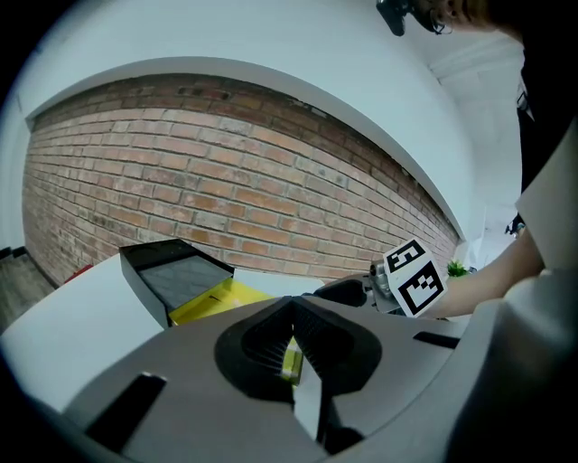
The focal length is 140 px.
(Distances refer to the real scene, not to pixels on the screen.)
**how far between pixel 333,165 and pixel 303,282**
Looks like 49.9 cm.

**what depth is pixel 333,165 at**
That's 52.0 cm.

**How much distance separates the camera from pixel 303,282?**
Its depth is about 54.1 cm.

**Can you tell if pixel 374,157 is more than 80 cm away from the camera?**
nope

